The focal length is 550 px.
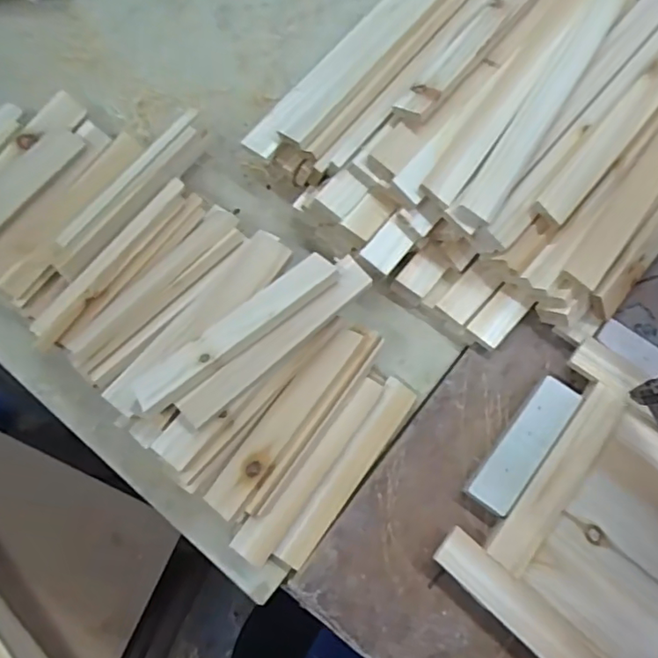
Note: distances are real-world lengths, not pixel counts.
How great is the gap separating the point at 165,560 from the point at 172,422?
38.2cm

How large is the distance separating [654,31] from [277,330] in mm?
429

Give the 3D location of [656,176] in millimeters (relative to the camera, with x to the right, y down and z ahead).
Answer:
(268, -125, 450)

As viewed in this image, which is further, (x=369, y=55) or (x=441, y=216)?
(x=369, y=55)

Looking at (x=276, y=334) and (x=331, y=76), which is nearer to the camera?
(x=276, y=334)

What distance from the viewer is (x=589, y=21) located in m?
0.474

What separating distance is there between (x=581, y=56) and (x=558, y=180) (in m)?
0.119

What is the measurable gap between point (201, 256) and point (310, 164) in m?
0.118

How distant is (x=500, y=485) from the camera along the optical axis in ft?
1.308

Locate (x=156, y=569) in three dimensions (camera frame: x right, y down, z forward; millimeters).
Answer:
(-206, 287, 657)

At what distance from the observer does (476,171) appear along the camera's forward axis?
429mm

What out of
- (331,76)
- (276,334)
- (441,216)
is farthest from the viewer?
(331,76)

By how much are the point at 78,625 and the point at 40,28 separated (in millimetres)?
643

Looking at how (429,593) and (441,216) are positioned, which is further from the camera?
(441,216)

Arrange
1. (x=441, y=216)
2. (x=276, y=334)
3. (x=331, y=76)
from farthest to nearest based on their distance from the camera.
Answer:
(x=331, y=76) > (x=441, y=216) > (x=276, y=334)

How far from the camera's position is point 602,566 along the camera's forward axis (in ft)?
1.269

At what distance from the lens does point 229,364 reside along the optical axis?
36.3cm

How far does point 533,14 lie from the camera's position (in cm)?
47.1

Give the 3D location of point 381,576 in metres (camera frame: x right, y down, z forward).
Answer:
(0.037, 0.175, 0.390)

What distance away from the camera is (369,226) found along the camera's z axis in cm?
43.8

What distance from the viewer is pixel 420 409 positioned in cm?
43.2

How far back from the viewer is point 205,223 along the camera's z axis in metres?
0.452

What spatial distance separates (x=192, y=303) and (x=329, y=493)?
0.564ft
